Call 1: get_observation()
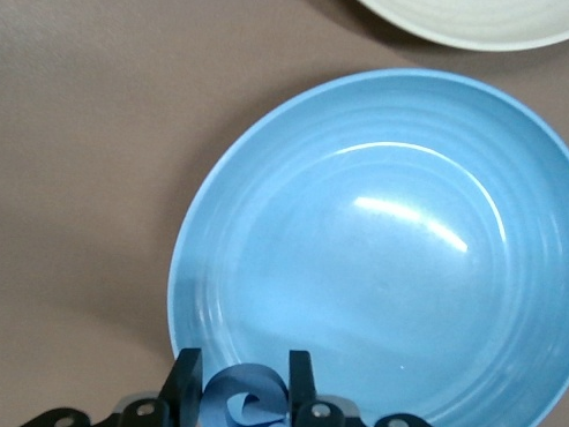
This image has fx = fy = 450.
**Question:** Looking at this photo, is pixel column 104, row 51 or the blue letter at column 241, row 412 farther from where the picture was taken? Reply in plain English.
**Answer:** Pixel column 104, row 51, it's more distant.

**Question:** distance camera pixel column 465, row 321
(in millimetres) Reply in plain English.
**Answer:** 229 mm or so.

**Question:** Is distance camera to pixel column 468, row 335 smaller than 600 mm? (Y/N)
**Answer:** Y

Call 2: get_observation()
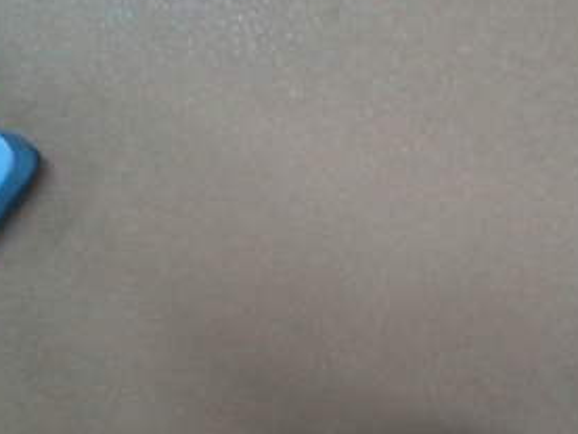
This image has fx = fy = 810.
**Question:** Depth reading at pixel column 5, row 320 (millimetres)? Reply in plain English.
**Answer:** Depth: 147 mm.

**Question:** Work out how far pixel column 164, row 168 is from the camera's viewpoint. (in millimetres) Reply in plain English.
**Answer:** Close to 141 mm.

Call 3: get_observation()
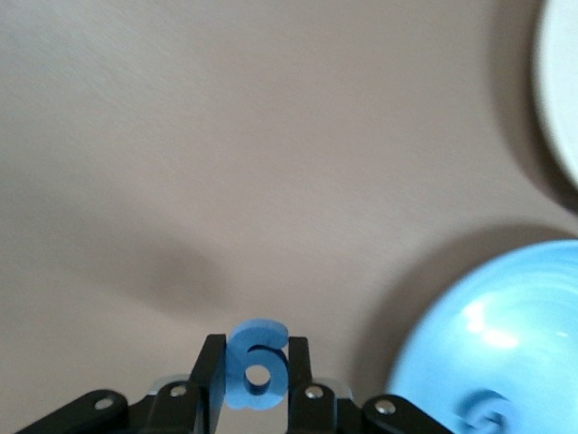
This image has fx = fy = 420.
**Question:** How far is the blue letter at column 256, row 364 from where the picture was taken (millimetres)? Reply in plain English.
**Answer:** Its depth is about 150 mm.

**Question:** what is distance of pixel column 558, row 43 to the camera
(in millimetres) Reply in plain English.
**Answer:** Somewhere near 220 mm.

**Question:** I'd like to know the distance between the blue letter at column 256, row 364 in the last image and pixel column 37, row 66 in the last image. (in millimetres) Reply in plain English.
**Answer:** Approximately 168 mm.

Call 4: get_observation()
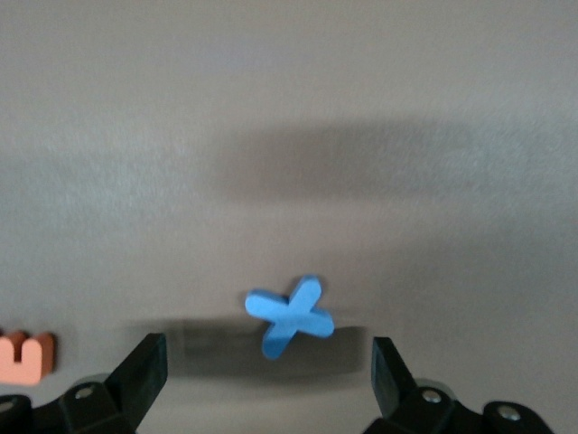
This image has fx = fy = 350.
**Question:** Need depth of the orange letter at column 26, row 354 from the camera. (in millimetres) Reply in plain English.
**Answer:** Maybe 146 mm.

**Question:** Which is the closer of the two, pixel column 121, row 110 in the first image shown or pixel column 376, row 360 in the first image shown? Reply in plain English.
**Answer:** Pixel column 121, row 110 in the first image shown is closer.

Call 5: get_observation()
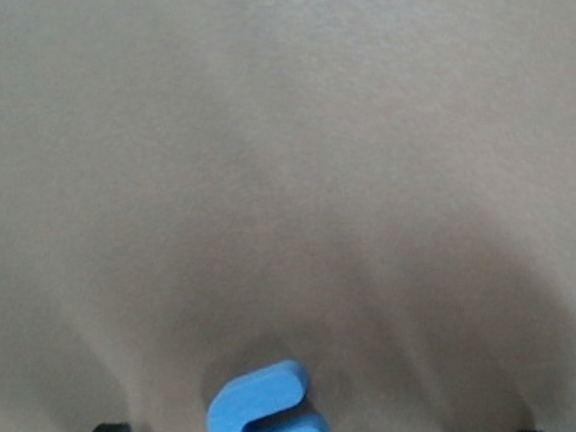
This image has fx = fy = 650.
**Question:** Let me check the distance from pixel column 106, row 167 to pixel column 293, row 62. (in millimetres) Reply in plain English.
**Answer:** Looks like 48 mm.

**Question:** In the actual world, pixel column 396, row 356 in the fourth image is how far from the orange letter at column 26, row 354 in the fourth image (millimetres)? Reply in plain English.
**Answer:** Close to 151 mm.

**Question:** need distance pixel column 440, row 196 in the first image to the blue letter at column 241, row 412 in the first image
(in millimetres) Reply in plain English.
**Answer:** Around 135 mm.

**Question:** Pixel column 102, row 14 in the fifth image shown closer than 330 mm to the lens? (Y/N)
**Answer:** Y

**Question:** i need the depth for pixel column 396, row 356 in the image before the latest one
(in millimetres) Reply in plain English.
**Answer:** It's about 130 mm away.

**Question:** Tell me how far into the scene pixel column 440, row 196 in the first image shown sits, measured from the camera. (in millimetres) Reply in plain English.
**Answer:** That's 216 mm.

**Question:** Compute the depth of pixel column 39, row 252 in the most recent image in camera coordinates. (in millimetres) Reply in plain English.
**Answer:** Around 155 mm.

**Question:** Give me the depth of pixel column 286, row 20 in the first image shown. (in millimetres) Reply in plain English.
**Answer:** The depth is 197 mm.

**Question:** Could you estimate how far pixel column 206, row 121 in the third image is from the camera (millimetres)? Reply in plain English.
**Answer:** Approximately 206 mm.

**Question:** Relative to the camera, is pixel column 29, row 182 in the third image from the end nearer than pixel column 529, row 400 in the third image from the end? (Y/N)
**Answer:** Y

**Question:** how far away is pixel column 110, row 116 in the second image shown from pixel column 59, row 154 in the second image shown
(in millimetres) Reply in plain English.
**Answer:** The distance is about 11 mm.

